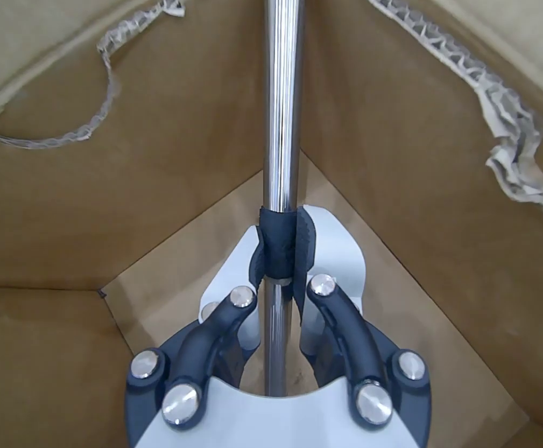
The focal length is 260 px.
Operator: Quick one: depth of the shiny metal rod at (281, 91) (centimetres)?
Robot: Roughly 10.0 centimetres.
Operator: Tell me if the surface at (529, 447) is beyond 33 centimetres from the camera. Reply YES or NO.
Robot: NO.
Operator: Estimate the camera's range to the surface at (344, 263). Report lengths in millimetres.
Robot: Roughly 95 millimetres.
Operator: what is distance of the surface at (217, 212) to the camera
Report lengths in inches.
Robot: Roughly 9.4 inches.
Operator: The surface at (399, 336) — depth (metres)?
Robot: Roughly 0.193 metres.
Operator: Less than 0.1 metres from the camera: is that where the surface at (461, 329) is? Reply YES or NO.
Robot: NO.
